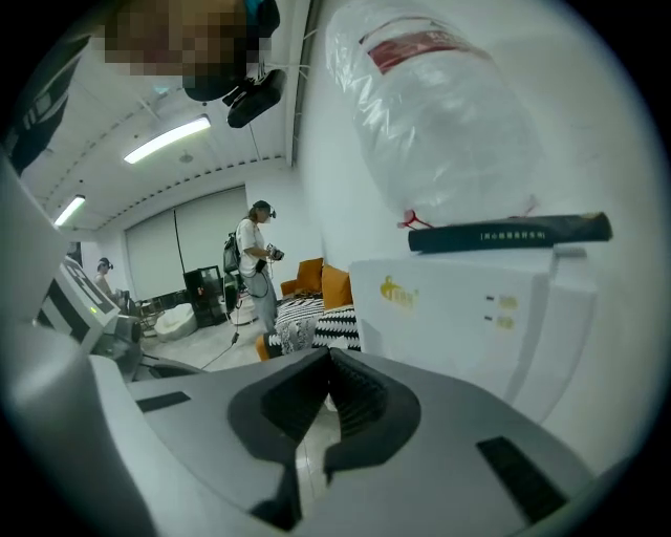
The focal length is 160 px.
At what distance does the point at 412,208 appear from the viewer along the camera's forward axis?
0.178m

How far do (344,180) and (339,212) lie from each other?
0.281 meters

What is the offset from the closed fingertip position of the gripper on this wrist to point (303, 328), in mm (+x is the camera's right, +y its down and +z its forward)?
(-123, 199, 533)

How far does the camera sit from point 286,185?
2727 mm

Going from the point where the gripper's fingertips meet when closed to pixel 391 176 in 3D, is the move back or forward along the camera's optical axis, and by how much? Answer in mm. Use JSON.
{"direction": "forward", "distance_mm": 81}

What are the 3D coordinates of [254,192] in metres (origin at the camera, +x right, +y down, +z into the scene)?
(-1.496, -1.441, 2.604)

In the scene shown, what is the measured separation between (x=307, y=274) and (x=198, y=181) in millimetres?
2926

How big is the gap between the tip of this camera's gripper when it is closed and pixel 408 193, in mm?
187

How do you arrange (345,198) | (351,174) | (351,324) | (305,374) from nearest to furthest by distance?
(305,374) → (351,324) → (351,174) → (345,198)

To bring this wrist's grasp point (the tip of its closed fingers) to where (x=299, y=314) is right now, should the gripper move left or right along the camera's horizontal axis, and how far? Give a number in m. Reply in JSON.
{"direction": "left", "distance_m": 0.288}

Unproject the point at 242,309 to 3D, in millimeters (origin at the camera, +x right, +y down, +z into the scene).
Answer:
(-1562, 694, 2438)

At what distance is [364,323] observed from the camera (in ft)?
0.906

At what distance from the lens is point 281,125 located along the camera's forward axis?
1.810 m

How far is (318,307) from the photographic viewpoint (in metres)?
1.381

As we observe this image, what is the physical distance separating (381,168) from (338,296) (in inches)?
31.90

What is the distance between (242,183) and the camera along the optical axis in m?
2.575

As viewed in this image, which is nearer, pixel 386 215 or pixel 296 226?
pixel 386 215

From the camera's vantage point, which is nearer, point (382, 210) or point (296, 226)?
point (382, 210)

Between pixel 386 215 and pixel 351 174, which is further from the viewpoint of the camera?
pixel 351 174

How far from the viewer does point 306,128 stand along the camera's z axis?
152.5 centimetres

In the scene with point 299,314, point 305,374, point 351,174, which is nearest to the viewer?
point 305,374

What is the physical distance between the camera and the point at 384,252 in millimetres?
762

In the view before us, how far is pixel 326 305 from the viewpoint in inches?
48.25

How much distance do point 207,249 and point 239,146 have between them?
1.987m

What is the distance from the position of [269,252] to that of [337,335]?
1118 millimetres

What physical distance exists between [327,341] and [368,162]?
0.632m

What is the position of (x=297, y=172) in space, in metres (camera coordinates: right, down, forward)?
(-0.719, -1.886, 2.752)
